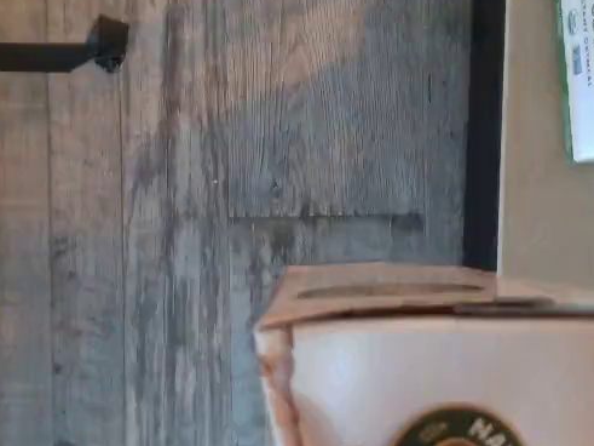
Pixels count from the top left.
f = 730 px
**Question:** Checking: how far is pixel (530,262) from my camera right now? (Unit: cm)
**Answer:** Its depth is about 41.9 cm.

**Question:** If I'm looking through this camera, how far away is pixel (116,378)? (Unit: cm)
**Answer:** 48.0 cm from the camera.

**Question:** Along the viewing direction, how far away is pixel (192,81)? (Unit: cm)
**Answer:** The camera is 48.7 cm from pixel (192,81).

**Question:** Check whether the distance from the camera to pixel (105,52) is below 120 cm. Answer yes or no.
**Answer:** yes

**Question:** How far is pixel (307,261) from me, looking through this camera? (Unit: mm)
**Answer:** 490 mm from the camera.

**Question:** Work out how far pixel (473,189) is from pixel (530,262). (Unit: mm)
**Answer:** Somewhere around 74 mm.

